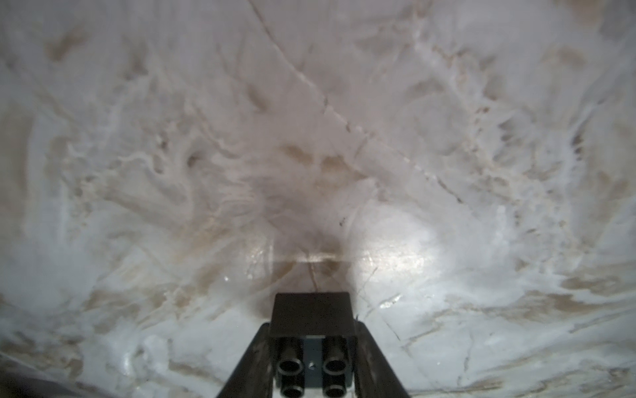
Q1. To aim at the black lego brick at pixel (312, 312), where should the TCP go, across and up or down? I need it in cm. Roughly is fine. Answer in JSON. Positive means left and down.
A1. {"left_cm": 0, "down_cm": -2}

